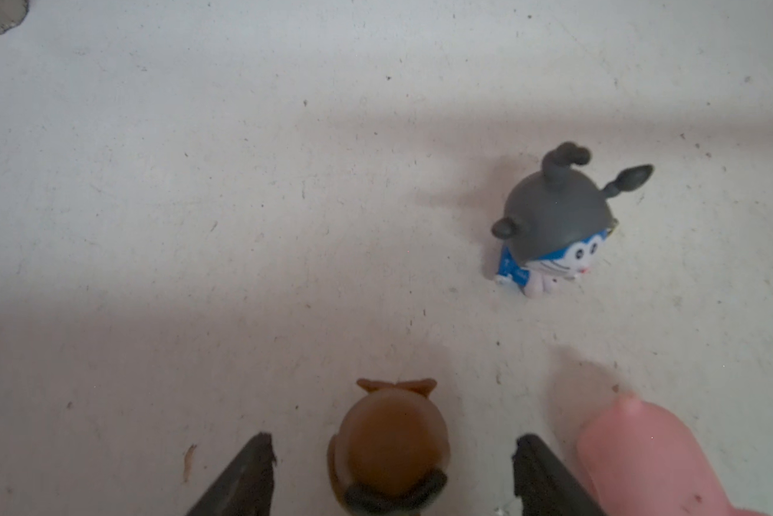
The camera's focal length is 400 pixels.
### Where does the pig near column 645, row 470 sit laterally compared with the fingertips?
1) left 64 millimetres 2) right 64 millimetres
2)

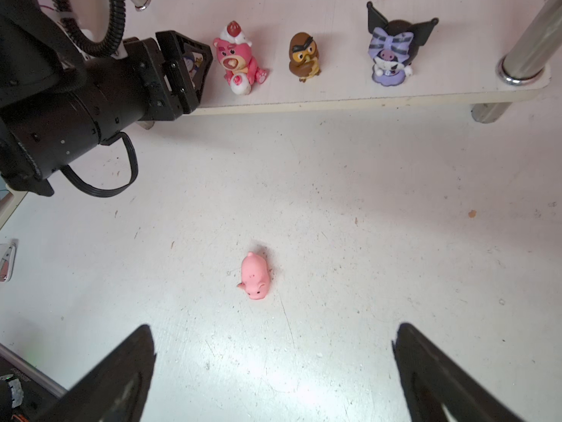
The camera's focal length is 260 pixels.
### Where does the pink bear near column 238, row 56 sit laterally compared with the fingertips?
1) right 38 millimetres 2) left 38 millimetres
2)

